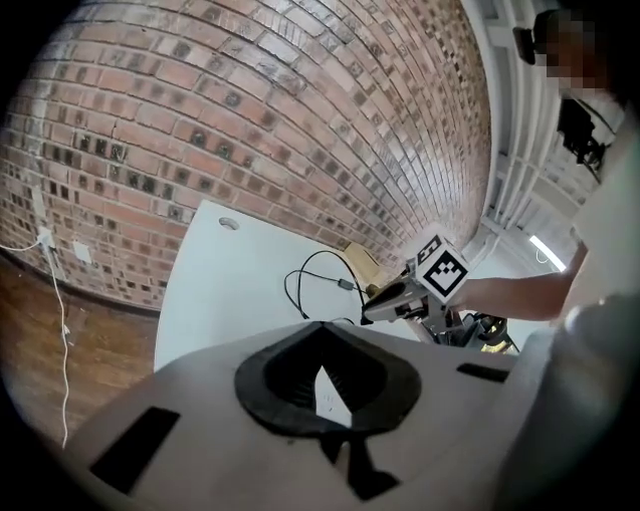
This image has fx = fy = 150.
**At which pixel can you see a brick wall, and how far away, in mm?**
x=250, y=118, 290 millimeters

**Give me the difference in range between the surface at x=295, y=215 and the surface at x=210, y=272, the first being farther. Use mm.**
323

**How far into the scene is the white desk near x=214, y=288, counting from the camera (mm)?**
223

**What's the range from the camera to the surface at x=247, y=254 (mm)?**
342

